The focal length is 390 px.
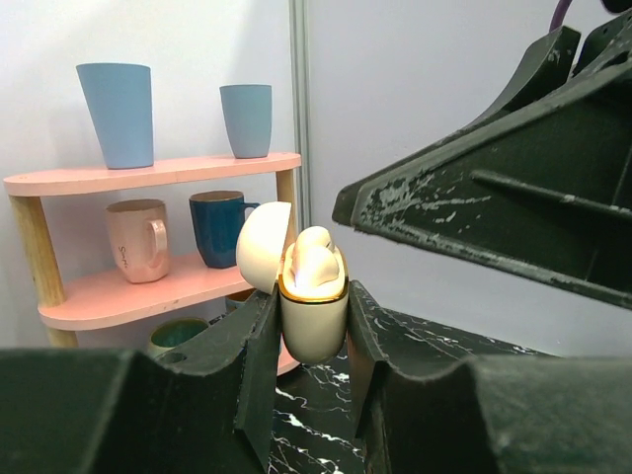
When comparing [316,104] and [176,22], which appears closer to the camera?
[176,22]

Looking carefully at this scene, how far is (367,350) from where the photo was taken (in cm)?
8.2

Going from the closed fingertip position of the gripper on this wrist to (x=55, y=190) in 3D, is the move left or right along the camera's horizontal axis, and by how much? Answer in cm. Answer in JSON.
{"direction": "left", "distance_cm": 28.3}

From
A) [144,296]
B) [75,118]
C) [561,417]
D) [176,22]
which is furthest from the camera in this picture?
[176,22]

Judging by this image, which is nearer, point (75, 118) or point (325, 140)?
point (75, 118)

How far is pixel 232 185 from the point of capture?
0.845 metres

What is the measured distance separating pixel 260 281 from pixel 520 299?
0.771 meters

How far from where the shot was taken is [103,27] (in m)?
0.580

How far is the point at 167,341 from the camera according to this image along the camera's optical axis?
593mm

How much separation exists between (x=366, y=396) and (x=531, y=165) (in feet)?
0.265

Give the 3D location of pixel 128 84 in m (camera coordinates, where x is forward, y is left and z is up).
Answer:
(0.476, 0.235, 0.195)

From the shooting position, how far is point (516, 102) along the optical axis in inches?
5.82

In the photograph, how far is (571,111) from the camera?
0.108 meters

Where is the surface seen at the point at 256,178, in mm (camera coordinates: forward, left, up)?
(894, 142, 145)

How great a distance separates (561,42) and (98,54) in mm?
644

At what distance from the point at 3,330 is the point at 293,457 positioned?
1.457 feet

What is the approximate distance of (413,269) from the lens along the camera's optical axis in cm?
88.5

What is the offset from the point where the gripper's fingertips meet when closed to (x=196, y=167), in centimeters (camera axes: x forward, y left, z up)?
(35.7, 15.8, 11.6)

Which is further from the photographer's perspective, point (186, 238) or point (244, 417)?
point (186, 238)

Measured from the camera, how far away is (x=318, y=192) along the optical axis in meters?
0.997

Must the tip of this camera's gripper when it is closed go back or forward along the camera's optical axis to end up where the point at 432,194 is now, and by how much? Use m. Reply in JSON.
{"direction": "back", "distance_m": 0.041}

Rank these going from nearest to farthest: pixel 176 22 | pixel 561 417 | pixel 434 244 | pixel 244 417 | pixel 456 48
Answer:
pixel 561 417 < pixel 244 417 < pixel 434 244 < pixel 176 22 < pixel 456 48

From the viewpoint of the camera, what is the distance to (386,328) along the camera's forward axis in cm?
9.5

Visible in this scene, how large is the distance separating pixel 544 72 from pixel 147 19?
679 mm

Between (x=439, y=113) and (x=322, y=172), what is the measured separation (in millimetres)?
322

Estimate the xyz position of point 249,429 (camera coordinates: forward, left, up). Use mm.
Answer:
(72, 13, -36)

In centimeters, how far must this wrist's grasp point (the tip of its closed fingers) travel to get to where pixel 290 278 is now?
3.0
